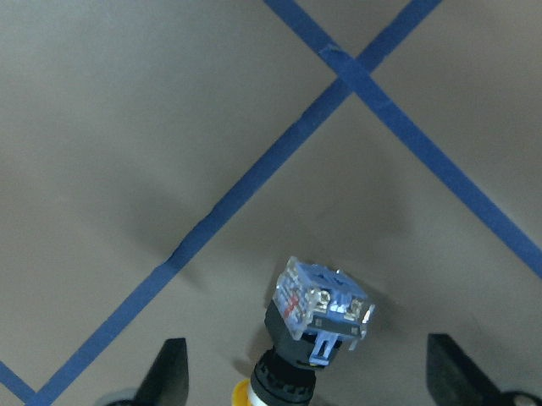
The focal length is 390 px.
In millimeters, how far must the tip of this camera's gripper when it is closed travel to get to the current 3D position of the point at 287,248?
51

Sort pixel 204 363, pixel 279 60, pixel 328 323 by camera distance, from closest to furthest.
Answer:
1. pixel 328 323
2. pixel 279 60
3. pixel 204 363

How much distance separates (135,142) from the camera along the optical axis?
19.4 cm

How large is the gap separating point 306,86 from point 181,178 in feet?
0.25

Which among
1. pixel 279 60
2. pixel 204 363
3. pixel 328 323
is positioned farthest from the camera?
pixel 204 363

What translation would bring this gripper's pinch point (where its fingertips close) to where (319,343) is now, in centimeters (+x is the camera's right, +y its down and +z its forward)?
(0.7, 0.2, 0.6)

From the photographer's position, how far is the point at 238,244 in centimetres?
19.7

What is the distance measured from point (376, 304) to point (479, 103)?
0.355 ft

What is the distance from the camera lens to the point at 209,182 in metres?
0.19

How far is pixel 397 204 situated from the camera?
190mm

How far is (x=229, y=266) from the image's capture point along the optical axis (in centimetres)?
19.9

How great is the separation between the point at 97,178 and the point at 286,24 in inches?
4.66

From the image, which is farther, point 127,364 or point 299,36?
point 127,364

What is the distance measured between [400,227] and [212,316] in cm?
10.5

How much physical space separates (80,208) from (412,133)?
168 millimetres

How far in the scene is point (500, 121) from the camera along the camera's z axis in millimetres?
183

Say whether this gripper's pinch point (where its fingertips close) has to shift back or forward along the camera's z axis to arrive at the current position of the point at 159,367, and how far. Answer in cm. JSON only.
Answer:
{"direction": "back", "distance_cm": 3.7}

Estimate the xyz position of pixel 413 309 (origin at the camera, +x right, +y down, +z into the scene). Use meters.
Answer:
(0.071, 0.053, 0.198)

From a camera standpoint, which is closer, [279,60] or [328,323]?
[328,323]

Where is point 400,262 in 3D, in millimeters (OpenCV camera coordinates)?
(63, 29, 194)

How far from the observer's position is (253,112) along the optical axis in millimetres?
188

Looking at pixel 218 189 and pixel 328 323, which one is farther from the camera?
pixel 218 189

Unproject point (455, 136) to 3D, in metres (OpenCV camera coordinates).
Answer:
(0.086, -0.032, 0.185)

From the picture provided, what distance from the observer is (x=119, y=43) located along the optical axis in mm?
188

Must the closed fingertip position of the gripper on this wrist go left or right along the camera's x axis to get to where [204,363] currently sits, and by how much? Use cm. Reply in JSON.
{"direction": "left", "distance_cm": 4.9}

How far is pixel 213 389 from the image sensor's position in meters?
0.21

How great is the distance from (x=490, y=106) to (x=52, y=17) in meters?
0.21
